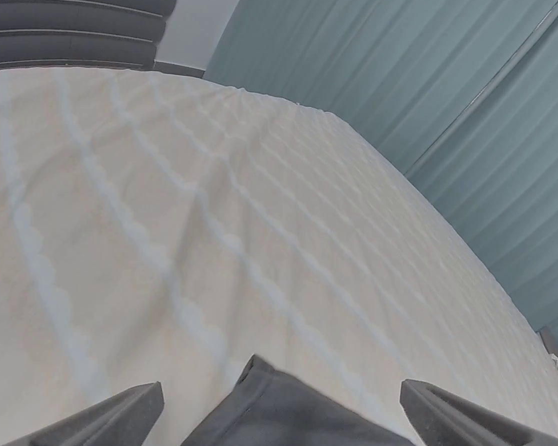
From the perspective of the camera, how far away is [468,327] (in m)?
0.407

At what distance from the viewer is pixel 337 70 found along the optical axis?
1.441 meters

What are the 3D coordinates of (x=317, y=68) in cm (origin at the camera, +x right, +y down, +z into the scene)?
(23.4, -96.4, 150.3)

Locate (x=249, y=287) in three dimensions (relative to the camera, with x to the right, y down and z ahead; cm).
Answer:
(-2.6, 5.4, 21.4)

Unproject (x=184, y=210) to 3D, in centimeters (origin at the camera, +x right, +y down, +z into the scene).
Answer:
(-8.6, -1.3, 23.1)

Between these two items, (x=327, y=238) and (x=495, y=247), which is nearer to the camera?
(x=327, y=238)

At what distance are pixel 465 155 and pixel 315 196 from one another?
1.215 m

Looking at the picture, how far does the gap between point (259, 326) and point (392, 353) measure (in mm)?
164

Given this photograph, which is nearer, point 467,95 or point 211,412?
point 211,412

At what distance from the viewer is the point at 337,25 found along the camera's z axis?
1364 mm

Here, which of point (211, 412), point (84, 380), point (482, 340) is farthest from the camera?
point (482, 340)

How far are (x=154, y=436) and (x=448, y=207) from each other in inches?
60.09

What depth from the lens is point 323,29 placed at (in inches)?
55.75

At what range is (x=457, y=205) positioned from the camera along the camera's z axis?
122.6 centimetres

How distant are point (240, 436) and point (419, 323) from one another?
29.9 centimetres

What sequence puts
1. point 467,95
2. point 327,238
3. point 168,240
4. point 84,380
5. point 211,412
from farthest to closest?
point 467,95 → point 327,238 → point 168,240 → point 211,412 → point 84,380

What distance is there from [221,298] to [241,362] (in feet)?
0.171

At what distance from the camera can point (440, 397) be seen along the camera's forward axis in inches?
2.55

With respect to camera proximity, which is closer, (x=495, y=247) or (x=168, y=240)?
(x=168, y=240)

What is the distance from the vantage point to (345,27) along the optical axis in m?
1.344

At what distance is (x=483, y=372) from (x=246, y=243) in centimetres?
46.0

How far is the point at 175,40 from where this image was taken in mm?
1584

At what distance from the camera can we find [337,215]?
40.7 centimetres
